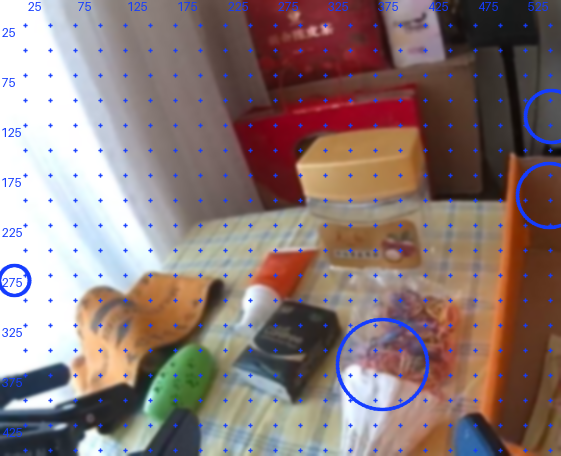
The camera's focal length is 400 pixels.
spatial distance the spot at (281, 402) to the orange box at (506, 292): 17.9 centimetres
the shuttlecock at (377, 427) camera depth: 18.6 centimetres
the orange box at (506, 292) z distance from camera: 17.0 centimetres
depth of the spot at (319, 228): 32.1 centimetres
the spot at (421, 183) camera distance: 27.7 centimetres
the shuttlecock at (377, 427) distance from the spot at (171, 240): 41.4 centimetres
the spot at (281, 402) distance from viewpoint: 27.1 centimetres
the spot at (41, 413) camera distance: 16.4 centimetres
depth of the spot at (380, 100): 58.9 centimetres
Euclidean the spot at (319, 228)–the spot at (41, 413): 24.0 centimetres
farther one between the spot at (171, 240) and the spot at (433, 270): the spot at (171, 240)
